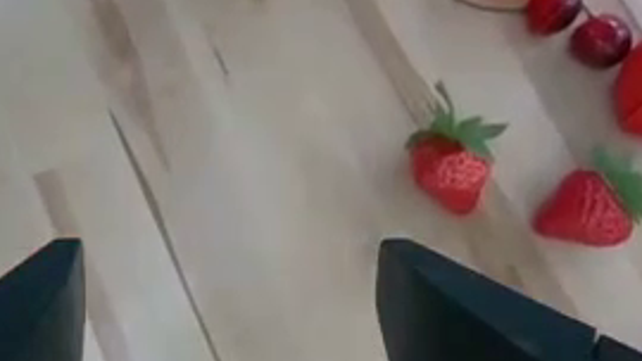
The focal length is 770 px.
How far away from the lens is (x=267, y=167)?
347 mm

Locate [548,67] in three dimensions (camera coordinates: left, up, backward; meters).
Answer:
(-0.098, 0.050, -0.364)

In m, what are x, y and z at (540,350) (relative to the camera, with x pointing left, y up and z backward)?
(-0.020, -0.016, -0.078)

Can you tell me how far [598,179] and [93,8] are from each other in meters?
0.23

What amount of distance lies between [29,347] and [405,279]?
0.156 feet

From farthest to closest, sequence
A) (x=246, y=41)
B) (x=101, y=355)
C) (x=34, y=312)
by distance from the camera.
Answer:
(x=246, y=41) → (x=101, y=355) → (x=34, y=312)

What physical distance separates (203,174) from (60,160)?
0.216ft

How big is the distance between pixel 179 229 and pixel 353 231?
0.07m

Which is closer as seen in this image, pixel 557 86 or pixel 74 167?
pixel 74 167

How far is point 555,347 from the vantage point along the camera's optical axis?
0.258ft

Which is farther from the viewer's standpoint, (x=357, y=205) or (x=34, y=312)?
(x=357, y=205)

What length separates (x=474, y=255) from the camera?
0.35 meters

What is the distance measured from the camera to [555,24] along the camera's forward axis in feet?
1.17

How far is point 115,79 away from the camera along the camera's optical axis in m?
0.35

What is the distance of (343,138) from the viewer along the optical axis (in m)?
0.35

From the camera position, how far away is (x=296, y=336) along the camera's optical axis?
33.7 centimetres

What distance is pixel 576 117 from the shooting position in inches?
14.23

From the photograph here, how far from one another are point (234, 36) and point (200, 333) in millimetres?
134

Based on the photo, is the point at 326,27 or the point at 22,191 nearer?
the point at 22,191

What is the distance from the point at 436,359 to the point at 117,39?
0.956ft

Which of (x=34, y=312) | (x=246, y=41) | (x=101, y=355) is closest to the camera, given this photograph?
(x=34, y=312)

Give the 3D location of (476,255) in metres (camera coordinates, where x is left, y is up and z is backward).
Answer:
(-0.064, -0.031, -0.349)

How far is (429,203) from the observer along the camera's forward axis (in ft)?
1.15
